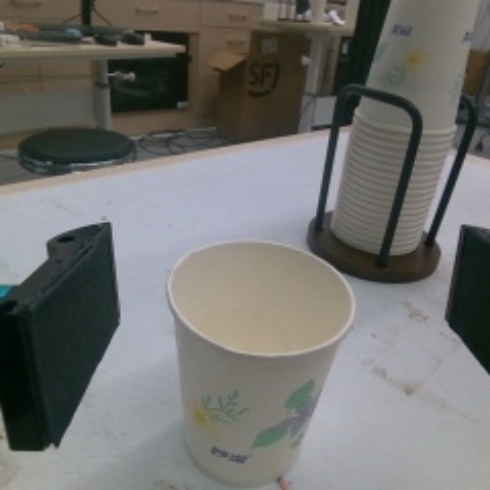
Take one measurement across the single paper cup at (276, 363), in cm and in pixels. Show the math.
Real span ≈ 5.5 cm
Edge pixels: (178, 363), (331, 363)
Span in the image = 331 - 178 = 153 px
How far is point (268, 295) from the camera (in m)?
0.199
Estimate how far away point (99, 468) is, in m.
0.183
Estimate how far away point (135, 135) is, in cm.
272.4
